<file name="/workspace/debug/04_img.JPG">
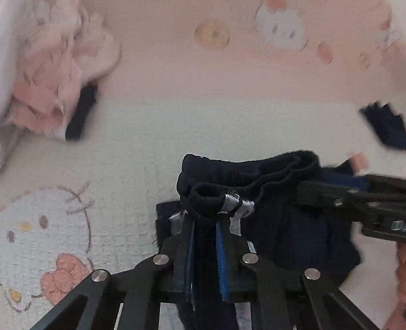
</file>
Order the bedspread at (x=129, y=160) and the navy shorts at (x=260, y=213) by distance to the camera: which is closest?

The navy shorts, it seems.

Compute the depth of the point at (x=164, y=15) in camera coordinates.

The point at (x=164, y=15) sits about 276 mm away.

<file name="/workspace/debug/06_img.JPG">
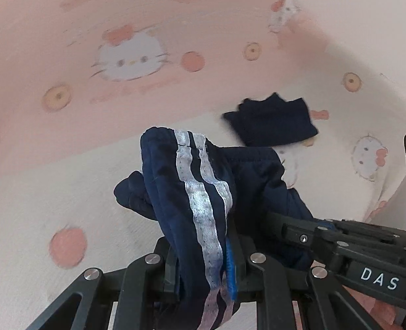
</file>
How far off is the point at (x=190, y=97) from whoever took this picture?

Maybe 453 mm.

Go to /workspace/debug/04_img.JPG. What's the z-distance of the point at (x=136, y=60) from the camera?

Around 253 mm.

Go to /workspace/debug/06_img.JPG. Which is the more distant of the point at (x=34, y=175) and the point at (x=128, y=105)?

I'd go with the point at (x=128, y=105).

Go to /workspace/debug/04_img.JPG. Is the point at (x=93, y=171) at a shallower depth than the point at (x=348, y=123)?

Yes.

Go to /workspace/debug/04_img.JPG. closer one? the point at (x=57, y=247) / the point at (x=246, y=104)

That's the point at (x=57, y=247).

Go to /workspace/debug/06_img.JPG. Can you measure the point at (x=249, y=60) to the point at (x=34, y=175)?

Just about 620 mm.

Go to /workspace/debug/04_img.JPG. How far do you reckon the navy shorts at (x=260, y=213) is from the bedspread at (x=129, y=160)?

It comes to 120 mm.

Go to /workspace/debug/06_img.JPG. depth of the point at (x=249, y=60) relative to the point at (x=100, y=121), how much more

By about 203 mm.

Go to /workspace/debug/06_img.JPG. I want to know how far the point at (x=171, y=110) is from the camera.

It's roughly 411 mm from the lens.

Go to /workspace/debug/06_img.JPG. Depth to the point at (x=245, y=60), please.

548 mm or so.

